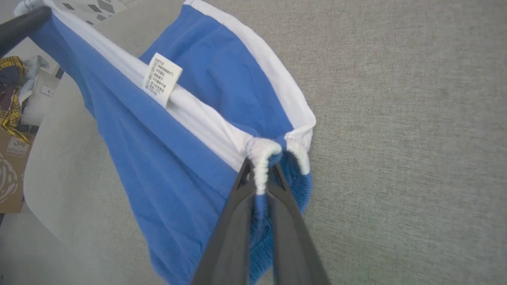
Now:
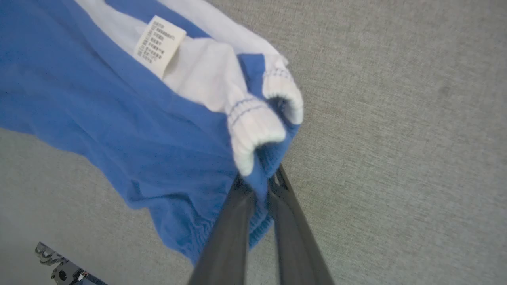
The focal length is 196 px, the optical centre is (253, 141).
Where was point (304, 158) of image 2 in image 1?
[341, 172]
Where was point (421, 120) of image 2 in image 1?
[444, 119]
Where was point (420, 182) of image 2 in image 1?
[467, 176]
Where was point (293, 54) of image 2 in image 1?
[314, 93]
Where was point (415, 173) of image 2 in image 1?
[457, 168]
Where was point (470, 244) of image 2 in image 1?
out of view
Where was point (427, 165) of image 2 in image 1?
[468, 158]
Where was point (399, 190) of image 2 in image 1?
[447, 188]
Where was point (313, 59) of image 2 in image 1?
[330, 93]
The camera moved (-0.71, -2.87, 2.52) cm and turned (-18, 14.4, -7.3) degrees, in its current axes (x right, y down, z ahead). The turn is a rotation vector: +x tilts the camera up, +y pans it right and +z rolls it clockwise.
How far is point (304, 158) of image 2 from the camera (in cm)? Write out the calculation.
Same point in image 1: (341, 172)
Lens distortion: small
With the camera's turn undone = (341, 172) rotated by (18, -14.4, 7.3) degrees = (286, 117)
Shift in y = 117 - 158 = -41 px
Pixels from centre = 117 - 141 = -24 px
Depth = (focal length * move down - pixels from centre * move ahead) / shift = (196 * (-2.87) - (-24) * 2.52) / (-41) = (-562.52 - (-60.48)) / (-41) = -502.04 / (-41) = 12.2 cm
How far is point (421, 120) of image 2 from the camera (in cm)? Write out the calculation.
Same point in image 1: (444, 119)
Lens distortion: too large to triangulate
Estimated depth: about 11.1 cm
